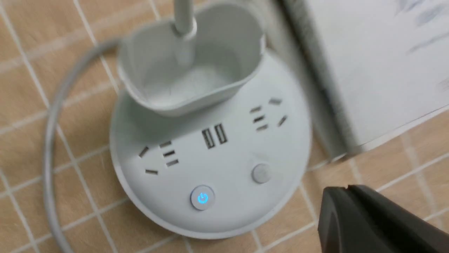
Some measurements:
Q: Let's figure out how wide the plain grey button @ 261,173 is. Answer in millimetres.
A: 13mm.
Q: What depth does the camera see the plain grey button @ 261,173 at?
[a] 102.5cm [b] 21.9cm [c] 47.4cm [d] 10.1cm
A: [b] 21.9cm
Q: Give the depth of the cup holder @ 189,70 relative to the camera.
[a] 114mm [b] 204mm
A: [b] 204mm
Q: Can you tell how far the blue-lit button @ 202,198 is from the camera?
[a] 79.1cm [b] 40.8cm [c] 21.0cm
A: [c] 21.0cm
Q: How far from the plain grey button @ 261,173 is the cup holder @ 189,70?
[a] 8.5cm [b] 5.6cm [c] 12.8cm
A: [a] 8.5cm
